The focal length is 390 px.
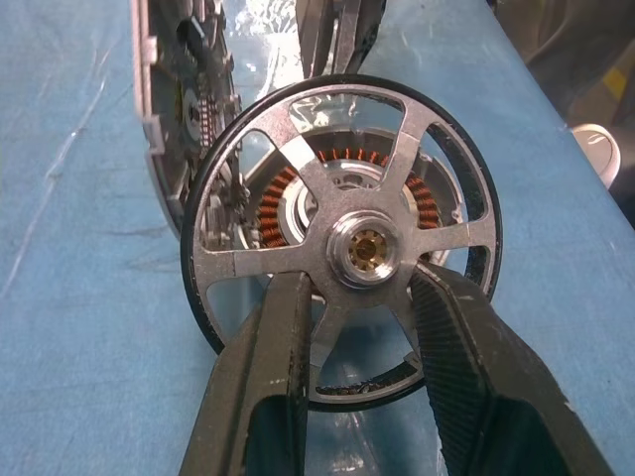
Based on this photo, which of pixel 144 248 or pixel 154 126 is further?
pixel 144 248

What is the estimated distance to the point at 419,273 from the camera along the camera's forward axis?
8.8 cm

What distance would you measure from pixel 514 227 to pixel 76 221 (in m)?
0.226

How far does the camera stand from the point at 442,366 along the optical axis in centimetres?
7.6

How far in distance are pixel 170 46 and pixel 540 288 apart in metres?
0.177

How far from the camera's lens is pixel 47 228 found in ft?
0.658

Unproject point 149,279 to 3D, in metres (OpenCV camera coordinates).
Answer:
(-0.080, 0.018, 0.183)

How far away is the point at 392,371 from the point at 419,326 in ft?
0.089

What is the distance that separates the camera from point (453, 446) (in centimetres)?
7.1

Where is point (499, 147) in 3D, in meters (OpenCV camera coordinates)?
(0.106, -0.055, 0.228)

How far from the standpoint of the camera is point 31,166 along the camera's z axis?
0.226 metres

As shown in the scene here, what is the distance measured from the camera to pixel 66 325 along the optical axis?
17.2 cm

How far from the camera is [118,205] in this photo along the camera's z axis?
8.17 inches

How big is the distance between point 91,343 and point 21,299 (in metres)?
0.047

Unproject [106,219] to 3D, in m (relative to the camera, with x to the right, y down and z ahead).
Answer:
(-0.111, -0.011, 0.203)

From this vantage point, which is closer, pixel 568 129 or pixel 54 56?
pixel 568 129

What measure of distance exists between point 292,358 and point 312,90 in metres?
0.059

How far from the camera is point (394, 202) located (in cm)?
9.1

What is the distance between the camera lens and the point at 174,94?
3.81 inches

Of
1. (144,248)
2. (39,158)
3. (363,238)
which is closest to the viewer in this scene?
(363,238)

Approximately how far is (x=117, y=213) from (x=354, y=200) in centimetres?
16.3

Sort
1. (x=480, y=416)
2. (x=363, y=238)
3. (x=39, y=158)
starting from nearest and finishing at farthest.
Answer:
(x=480, y=416)
(x=363, y=238)
(x=39, y=158)
